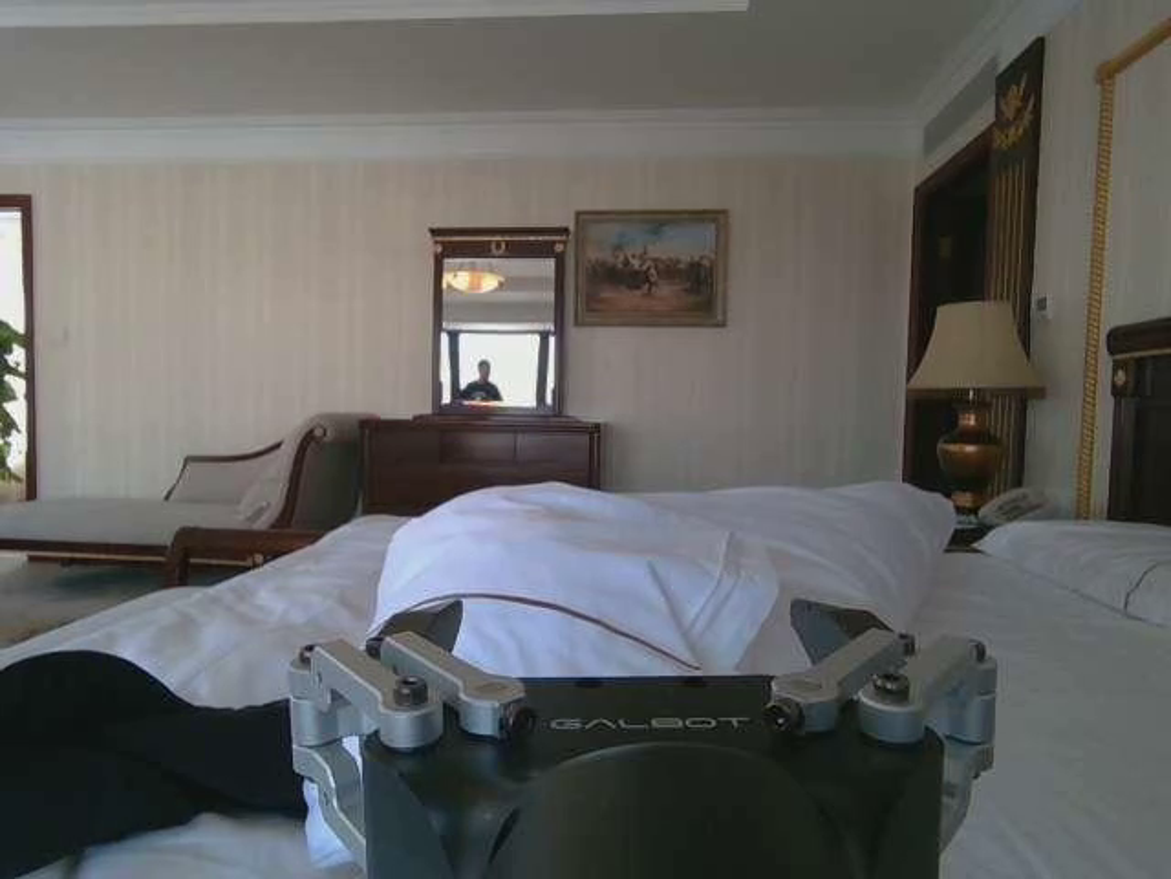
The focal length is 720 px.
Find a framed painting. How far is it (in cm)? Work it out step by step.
Location: (648, 264)
Opposite edges: (577, 268), (723, 268)
Apparent span = 723 - 577 = 146 px
True span: about 77.1 cm
Distance from the camera = focal length * true span / apparent span = 720 * 77.1 / 146 = 380.2 cm
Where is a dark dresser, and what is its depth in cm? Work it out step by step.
Location: (429, 458)
Opposite edges: (364, 467), (600, 461)
Apparent span = sqrt((600 - 364)^2 + (467 - 461)^2) = 236 px
True span: about 114.5 cm
Distance from the camera = focal length * true span / apparent span = 720 * 114.5 / 236 = 349.3 cm
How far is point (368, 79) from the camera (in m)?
3.426
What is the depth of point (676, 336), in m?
3.826
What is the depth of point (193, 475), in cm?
394.7
